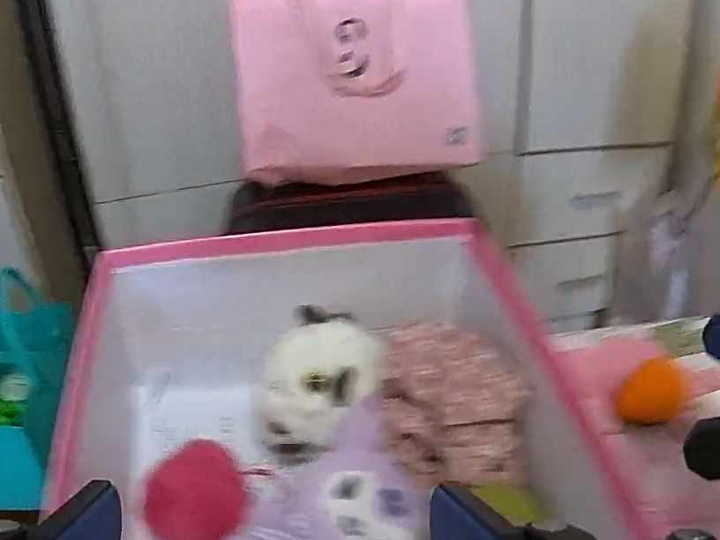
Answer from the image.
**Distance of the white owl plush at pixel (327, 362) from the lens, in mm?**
Roughly 332 mm.

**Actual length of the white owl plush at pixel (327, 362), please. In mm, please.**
Roughly 79 mm at its longest.

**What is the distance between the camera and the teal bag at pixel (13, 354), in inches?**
Roughly 36.1 in from the viewpoint.

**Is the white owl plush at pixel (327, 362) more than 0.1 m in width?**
no

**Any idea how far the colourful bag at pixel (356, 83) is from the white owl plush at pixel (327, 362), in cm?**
About 59.4 cm, straight-line.

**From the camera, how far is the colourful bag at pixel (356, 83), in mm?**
Roughly 809 mm from the viewpoint.

